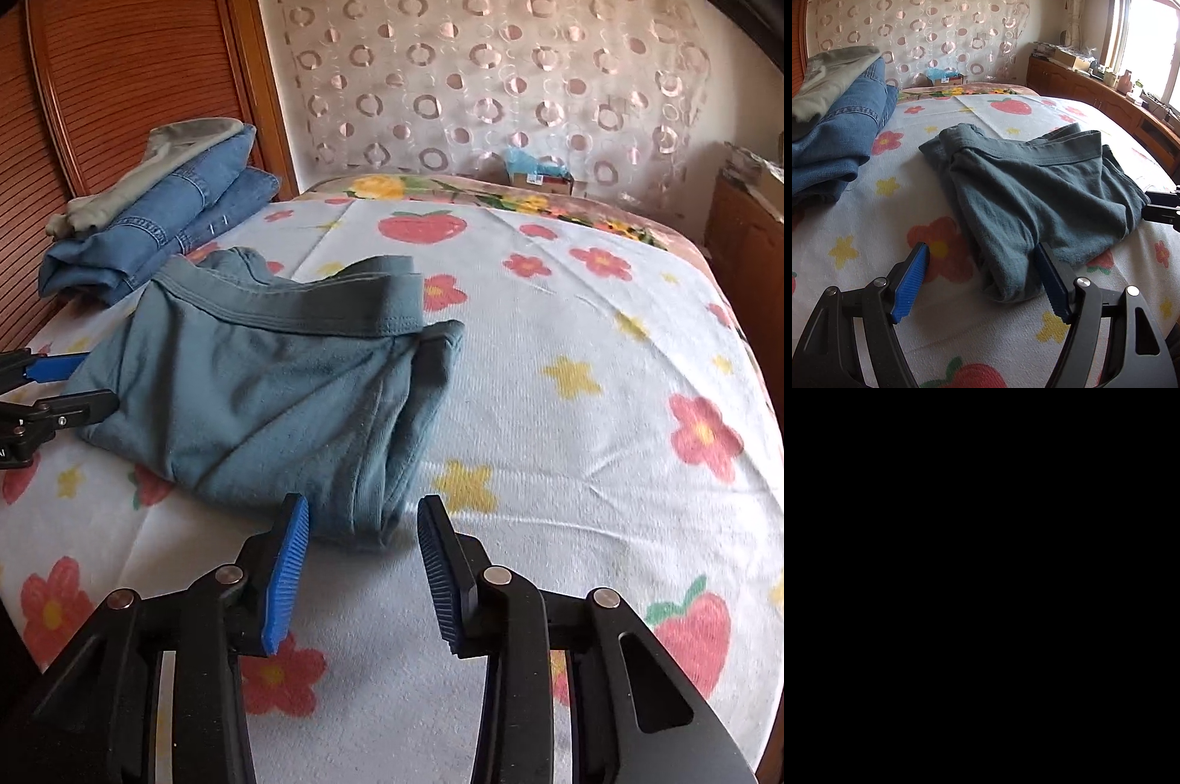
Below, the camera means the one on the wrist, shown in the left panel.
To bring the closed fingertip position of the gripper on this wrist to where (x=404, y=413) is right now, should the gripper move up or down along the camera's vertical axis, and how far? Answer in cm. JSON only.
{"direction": "up", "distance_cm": 3.5}

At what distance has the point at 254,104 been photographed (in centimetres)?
98.6

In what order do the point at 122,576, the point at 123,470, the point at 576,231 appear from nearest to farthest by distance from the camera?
1. the point at 122,576
2. the point at 123,470
3. the point at 576,231

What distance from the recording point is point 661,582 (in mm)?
105

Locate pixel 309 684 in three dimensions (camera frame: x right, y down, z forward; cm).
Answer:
(-2.6, 9.7, 9.5)

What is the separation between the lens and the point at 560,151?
4.828 ft

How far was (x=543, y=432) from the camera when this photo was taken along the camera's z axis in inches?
6.27

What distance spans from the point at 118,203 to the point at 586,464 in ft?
1.387

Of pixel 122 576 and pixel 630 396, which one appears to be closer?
pixel 122 576

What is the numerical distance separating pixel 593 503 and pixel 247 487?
141 millimetres

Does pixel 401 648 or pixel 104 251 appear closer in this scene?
pixel 401 648

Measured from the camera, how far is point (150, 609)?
6.0cm

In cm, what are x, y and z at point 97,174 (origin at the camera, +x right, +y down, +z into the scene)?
(-69.4, -54.8, 58.3)

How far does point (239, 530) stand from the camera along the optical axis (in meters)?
0.136

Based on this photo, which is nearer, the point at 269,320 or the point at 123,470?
the point at 123,470

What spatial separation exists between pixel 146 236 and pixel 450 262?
268 millimetres

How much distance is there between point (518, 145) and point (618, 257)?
1765 mm

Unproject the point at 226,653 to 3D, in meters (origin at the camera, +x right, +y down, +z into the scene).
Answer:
(-0.029, 0.046, 0.049)

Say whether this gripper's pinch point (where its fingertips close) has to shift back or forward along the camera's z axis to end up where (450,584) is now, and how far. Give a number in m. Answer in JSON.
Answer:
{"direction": "back", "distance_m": 0.052}

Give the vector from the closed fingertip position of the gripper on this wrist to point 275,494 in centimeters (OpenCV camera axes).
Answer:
(-3.7, -0.4, 1.1)

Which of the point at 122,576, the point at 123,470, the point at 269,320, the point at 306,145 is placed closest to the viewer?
the point at 122,576

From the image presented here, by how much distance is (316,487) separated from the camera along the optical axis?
0.450 ft

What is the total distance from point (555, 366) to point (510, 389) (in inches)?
1.30

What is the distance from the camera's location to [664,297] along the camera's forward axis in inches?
9.09

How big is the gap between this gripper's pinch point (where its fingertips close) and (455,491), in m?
0.037

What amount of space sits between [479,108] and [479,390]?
6.455 ft

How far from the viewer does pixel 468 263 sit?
10.37 inches
